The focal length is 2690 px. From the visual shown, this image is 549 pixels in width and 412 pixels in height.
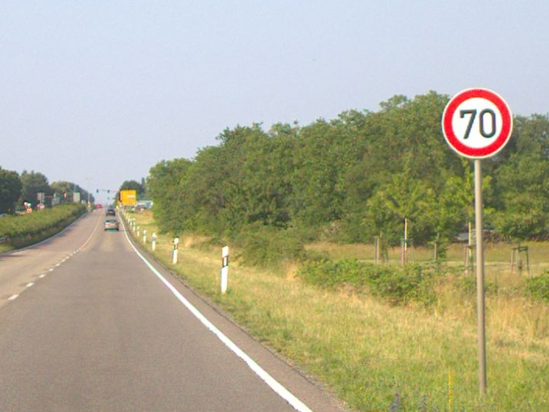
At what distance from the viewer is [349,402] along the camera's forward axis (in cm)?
2325

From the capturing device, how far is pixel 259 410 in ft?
73.9

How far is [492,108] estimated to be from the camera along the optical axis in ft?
75.4

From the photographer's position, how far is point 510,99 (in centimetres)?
2297

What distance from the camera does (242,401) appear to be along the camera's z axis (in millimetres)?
23285
